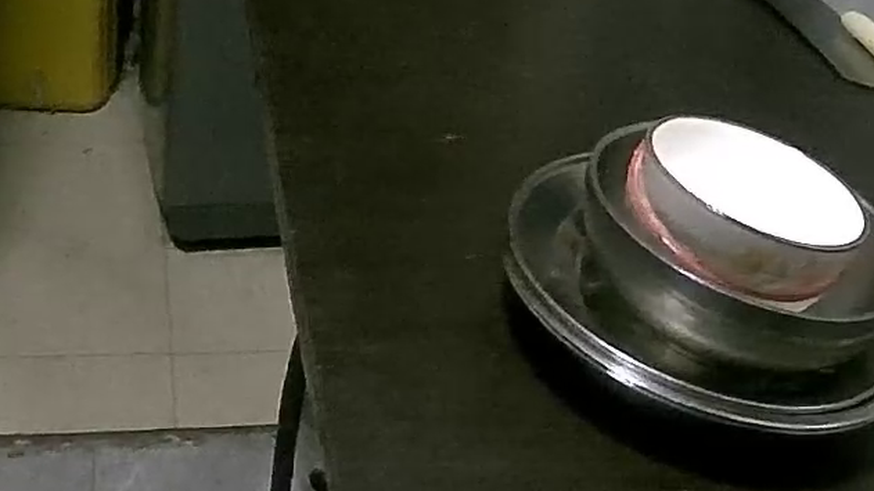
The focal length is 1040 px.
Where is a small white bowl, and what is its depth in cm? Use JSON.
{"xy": [738, 202], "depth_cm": 34.1}
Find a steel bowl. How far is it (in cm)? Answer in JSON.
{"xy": [786, 339], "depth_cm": 33.8}
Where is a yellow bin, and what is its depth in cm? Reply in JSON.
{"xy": [9, 28], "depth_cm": 170.2}
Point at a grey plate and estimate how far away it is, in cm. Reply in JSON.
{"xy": [547, 271], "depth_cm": 36.4}
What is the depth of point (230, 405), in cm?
138.6
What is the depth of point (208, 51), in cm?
139.1
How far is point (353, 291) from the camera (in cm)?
38.3
